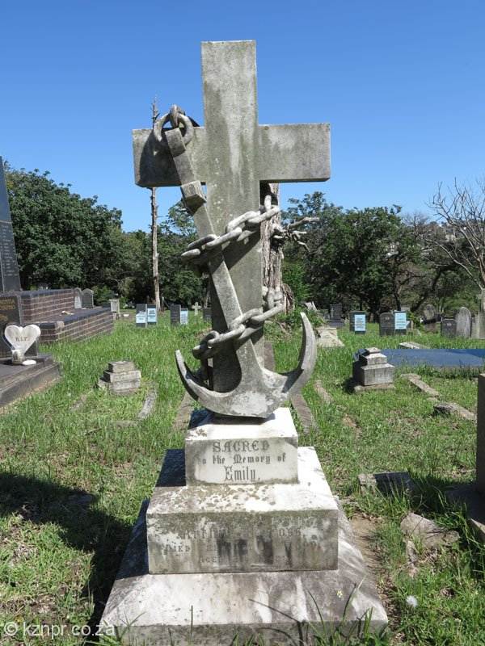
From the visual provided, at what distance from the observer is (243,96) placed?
2486 mm

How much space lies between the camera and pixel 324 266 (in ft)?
97.9

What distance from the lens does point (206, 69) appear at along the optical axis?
247 cm

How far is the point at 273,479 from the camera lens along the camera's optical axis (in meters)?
2.58

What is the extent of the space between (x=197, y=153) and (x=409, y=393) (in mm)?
5879

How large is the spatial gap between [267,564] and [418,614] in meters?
0.80

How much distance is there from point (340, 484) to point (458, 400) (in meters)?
3.49

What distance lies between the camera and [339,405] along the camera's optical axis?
675cm

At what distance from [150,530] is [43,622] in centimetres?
78

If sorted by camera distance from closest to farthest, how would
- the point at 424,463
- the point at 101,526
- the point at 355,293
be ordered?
1. the point at 101,526
2. the point at 424,463
3. the point at 355,293

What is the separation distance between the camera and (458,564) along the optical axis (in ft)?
9.19

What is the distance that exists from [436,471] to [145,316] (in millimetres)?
16652

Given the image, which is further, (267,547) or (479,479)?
(479,479)

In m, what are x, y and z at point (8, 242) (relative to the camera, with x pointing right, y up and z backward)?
(-6.05, 2.08, -12.59)

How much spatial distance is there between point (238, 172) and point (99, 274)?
3104 centimetres

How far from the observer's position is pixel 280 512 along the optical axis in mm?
2375

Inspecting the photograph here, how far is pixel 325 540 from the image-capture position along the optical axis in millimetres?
2396

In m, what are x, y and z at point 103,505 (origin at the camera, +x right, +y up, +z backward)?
(-1.07, -1.39, -3.72)

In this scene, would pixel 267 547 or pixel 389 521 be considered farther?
pixel 389 521

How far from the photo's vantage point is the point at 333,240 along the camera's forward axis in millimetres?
29406

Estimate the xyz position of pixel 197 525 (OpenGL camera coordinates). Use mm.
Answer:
(-220, -992, -2385)

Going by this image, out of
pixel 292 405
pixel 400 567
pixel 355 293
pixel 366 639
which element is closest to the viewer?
pixel 366 639

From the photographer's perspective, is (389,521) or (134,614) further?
(389,521)
